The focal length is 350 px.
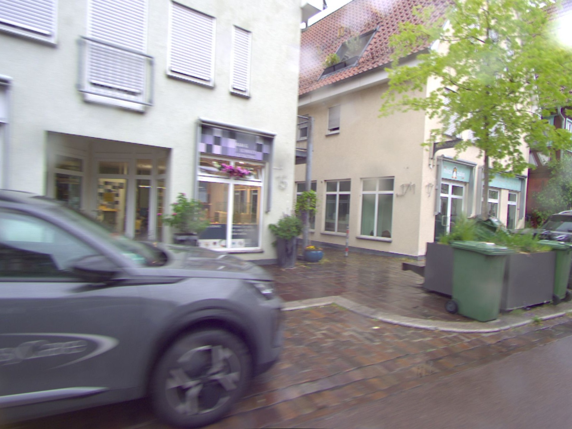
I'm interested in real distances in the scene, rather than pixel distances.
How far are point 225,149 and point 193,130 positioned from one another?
0.79 metres

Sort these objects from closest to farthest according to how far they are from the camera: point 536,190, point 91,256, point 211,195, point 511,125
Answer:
point 91,256
point 511,125
point 211,195
point 536,190

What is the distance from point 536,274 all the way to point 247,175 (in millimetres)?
5899

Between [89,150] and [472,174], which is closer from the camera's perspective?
[89,150]

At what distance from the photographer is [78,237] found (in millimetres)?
2181

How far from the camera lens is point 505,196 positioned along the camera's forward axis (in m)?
14.2

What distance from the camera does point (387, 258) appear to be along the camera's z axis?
11.4 m

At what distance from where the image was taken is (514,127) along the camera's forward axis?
19.5 feet

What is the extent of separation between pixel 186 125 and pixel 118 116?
1.29 m

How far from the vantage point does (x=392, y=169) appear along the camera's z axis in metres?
11.3

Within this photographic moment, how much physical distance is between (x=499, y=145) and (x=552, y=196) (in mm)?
11624

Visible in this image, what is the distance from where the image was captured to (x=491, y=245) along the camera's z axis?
5049mm

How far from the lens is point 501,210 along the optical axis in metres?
14.1

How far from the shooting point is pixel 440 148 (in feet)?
36.4

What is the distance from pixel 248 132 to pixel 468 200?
27.7ft

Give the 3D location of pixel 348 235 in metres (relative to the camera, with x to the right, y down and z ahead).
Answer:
(2.28, 0.71, 12.76)

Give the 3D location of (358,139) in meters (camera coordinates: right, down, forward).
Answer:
(2.57, -2.57, 12.52)

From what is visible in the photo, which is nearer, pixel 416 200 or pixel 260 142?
pixel 260 142

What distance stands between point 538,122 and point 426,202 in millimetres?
5543

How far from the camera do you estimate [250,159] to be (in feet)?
26.9

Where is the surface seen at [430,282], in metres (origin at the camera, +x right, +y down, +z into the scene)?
(2.64, 1.19, 6.37)

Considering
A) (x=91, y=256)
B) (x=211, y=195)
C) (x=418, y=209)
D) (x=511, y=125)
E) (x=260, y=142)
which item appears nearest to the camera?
(x=91, y=256)

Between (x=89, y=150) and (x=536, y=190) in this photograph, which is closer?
(x=89, y=150)
